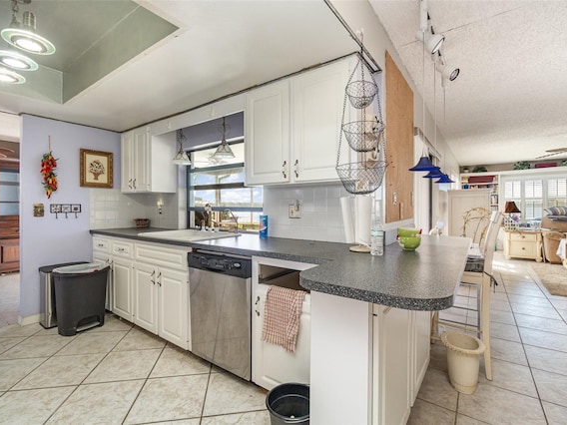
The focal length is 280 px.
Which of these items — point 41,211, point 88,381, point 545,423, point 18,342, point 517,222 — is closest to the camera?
point 545,423

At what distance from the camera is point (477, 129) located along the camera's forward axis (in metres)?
4.50

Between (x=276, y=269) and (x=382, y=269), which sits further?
(x=276, y=269)

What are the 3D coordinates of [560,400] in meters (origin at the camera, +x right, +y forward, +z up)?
(1.75, 1.70, -1.19)

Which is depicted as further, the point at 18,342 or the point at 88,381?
the point at 18,342

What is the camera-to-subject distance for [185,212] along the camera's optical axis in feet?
11.8

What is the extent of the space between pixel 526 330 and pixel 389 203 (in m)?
2.10

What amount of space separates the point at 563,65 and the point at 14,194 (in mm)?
8242

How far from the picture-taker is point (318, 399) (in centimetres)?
117

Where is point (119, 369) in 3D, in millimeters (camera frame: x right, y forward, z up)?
(-1221, 2153, -1174)

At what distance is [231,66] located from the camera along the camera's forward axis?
2026mm

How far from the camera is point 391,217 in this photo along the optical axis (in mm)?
2154

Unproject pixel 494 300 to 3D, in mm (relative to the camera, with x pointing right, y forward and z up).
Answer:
(2755, 3546, -1152)

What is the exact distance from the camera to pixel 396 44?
2.20 m

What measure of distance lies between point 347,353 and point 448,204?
5.68 meters

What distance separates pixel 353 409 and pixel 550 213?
26.7 feet

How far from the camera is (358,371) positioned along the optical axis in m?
1.05

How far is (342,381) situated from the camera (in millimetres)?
1092

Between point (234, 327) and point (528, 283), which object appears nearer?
point (234, 327)

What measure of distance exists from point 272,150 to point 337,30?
36.2 inches

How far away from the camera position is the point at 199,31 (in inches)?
64.3

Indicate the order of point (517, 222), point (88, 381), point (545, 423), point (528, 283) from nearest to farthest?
point (545, 423)
point (88, 381)
point (528, 283)
point (517, 222)

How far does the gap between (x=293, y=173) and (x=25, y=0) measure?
6.68 feet
